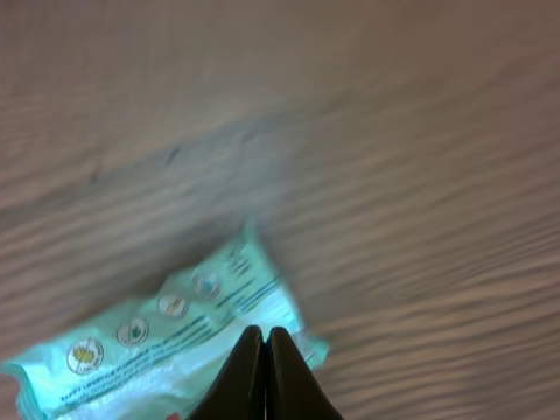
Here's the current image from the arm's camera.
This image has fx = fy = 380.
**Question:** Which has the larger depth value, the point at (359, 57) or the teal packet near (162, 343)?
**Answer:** Out of the point at (359, 57) and the teal packet near (162, 343), the one further from the camera is the point at (359, 57).

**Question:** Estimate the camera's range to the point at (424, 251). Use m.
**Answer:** The distance between the lens and the point at (424, 251) is 0.208 m.

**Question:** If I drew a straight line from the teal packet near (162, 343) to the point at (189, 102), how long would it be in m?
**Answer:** Measured in 3D, the distance from the teal packet near (162, 343) to the point at (189, 102) is 0.120 m.

